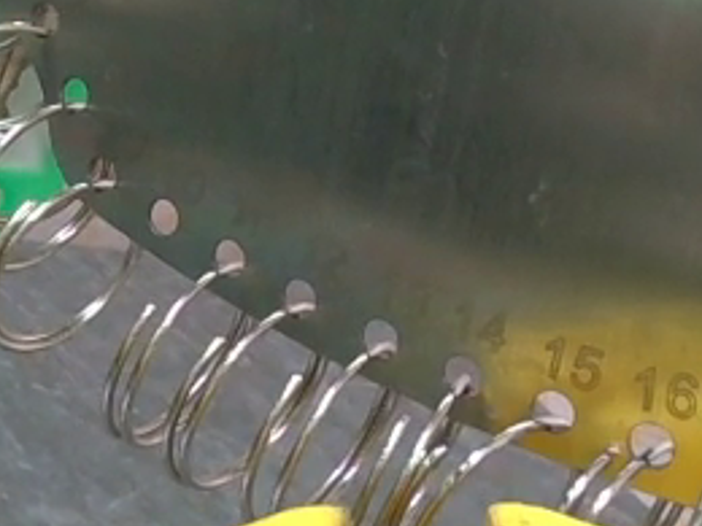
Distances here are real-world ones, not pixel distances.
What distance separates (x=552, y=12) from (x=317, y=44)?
3.1 cm

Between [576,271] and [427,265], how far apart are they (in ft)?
0.062

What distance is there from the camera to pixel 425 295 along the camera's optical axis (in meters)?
0.131

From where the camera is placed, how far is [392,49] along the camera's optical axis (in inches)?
5.14

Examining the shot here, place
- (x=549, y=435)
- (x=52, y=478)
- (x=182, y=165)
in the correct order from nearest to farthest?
(x=549, y=435), (x=182, y=165), (x=52, y=478)

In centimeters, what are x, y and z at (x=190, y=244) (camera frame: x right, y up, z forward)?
(-2.2, 0.3, 14.7)

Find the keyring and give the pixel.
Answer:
(492, 443)

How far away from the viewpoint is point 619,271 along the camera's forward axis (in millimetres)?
119

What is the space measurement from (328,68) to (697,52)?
4.7 cm

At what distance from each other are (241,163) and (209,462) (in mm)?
426

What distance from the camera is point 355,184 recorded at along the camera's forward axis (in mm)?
135

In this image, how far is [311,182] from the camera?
0.452ft

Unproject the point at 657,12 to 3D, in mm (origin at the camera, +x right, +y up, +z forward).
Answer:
(35, 28, 115)

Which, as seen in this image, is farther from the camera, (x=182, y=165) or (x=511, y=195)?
(x=182, y=165)

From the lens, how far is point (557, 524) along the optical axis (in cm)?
8.7

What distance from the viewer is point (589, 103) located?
12.0cm

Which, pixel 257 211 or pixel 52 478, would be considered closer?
pixel 257 211

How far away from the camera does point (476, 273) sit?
0.419 feet
